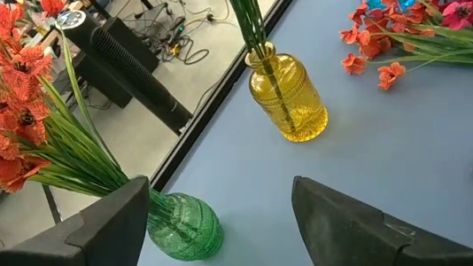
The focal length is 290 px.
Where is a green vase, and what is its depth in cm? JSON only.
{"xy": [186, 229], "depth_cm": 30.6}
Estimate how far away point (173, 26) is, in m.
3.031
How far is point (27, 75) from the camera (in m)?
0.165
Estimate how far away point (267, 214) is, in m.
0.335
